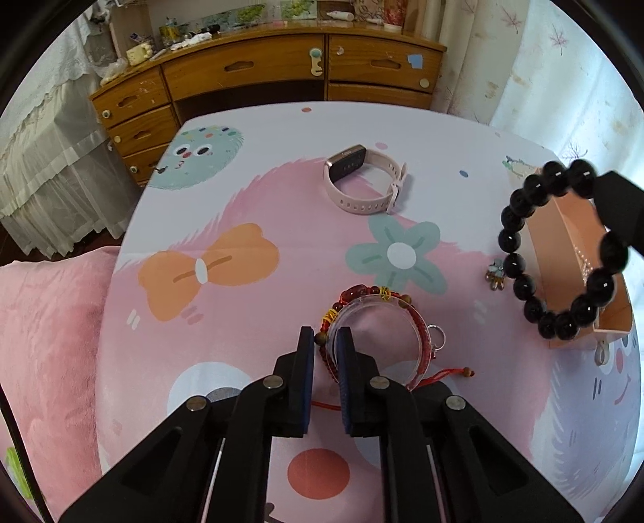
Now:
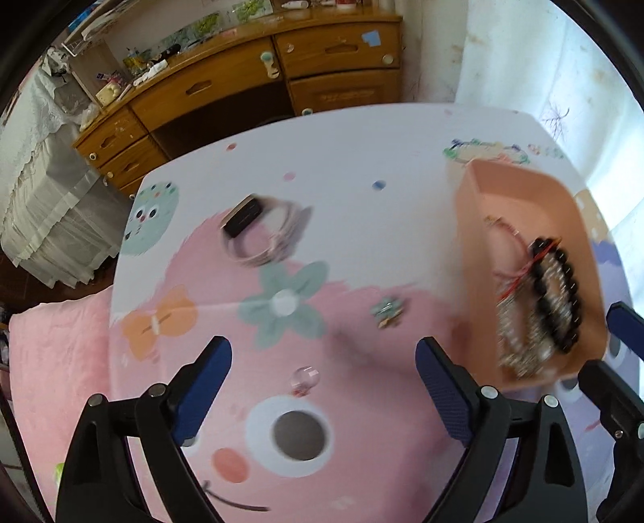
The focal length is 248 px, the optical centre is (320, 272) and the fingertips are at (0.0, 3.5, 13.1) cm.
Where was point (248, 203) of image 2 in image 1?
[357, 151]
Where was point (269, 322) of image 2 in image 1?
[388, 273]
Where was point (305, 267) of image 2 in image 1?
[418, 224]
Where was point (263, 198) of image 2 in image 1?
[371, 151]
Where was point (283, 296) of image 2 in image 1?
[400, 249]
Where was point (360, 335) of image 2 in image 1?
[477, 294]
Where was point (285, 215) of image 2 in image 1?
[399, 172]
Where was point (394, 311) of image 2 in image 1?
[501, 274]
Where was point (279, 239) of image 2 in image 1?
[398, 190]
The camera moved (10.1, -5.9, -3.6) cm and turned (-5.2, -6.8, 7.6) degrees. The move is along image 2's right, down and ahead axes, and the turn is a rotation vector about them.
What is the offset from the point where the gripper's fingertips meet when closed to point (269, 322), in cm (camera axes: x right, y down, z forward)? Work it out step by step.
Match in image 1: (388, 273)
Lens distortion: small
With the camera's turn undone = (388, 273) rotated by (5.2, 6.8, -7.6) degrees = (419, 239)
Parallax in x = 419 - 269 = 150 px
Pixels from centre = 419 - 320 = 99 px
Depth = (focal length * move right - pixels from centre * move ahead) / parallax = (248 * 10.1 - 99 * (-3.6)) / 150 = (2504.8 - (-356.4)) / 150 = 2861.2 / 150 = 19.1 cm
Right of the camera = (x - centre x) * depth / focal length = (269 - 320) * 19.1 / 248 = -3.9 cm
Down from the camera = (y - centre y) * depth / focal length = (322 - 272) * 19.1 / 248 = 3.9 cm
From the fingertips = (right, down, depth) - fingertips = (-3.9, 3.9, 19.1) - (0.0, 3.5, 13.1) = (-3.9, 0.4, 6.0) cm
Is that point where the fingertips would close? no
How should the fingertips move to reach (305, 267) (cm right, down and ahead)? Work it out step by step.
Match in image 1: (418, 224)
Lens distortion: small
With the camera's turn undone = (418, 224) rotated by (5.2, 6.8, -7.6) degrees = (447, 181)
Parallax in x = 447 - 305 = 142 px
Pixels from centre = 447 - 320 = 127 px
Depth = (focal length * move right - pixels from centre * move ahead) / parallax = (248 * 10.1 - 127 * (-3.6)) / 142 = (2504.8 - (-457.2)) / 142 = 2962 / 142 = 20.9 cm
Right of the camera = (x - centre x) * depth / focal length = (305 - 320) * 20.9 / 248 = -1.3 cm
Down from the camera = (y - centre y) * depth / focal length = (267 - 272) * 20.9 / 248 = -0.4 cm
From the fingertips = (right, down, depth) - fingertips = (-1.3, -0.4, 20.9) - (0.0, 3.5, 13.1) = (-1.3, -3.9, 7.8) cm
Is that point where the fingertips would close? no
